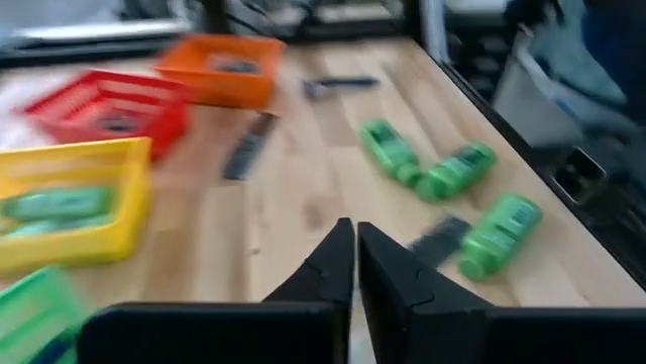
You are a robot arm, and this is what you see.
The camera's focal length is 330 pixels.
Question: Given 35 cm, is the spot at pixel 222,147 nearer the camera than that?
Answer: no

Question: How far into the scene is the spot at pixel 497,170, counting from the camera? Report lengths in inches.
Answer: 17.4

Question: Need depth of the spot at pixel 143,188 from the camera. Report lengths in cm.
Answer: 38.2

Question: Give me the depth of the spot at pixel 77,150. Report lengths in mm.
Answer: 365

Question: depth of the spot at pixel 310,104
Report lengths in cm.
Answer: 58.5

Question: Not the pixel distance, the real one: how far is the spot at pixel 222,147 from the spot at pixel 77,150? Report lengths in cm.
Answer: 17.6

